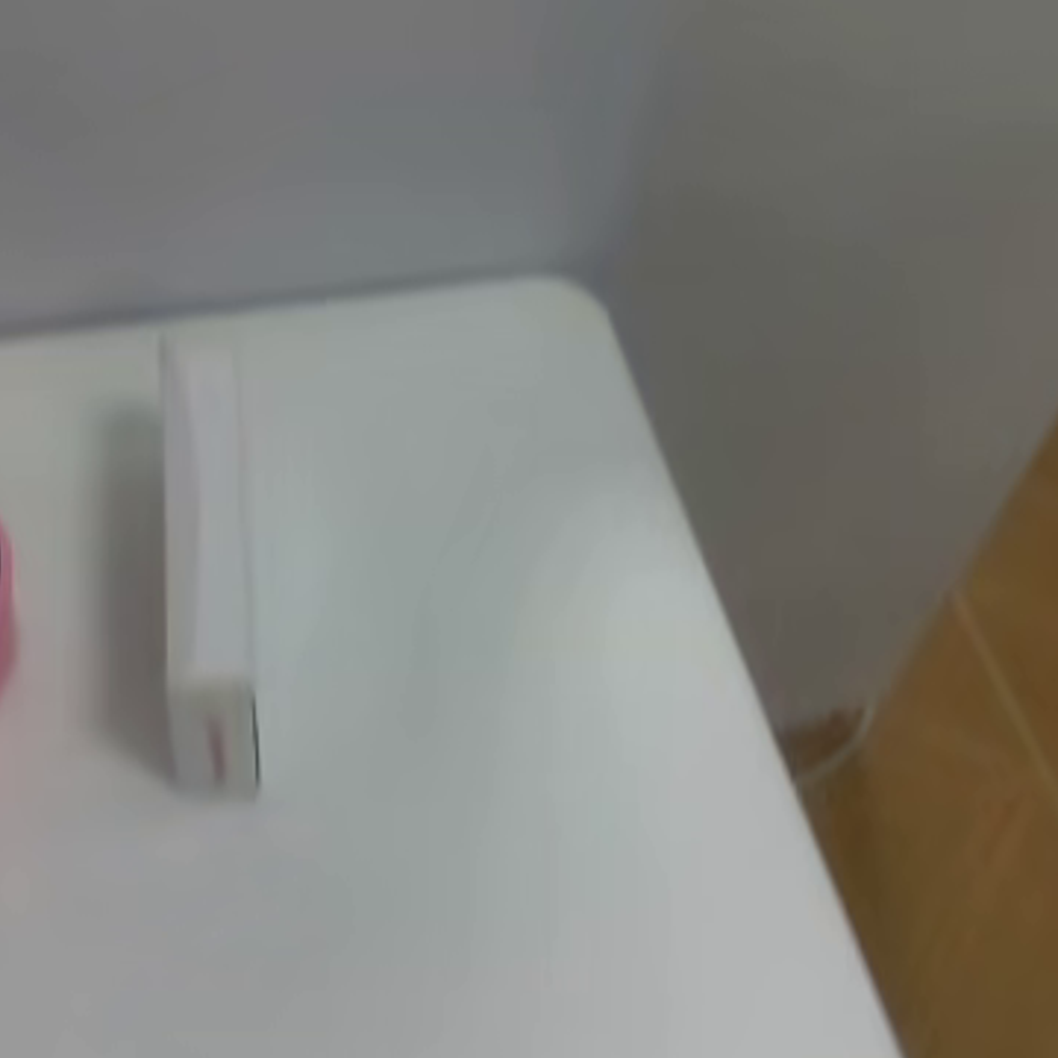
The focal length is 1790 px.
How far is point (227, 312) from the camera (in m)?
0.761
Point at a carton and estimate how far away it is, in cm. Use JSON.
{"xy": [204, 571], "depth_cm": 58.5}
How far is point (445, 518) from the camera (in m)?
0.701
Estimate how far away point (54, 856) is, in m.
0.607
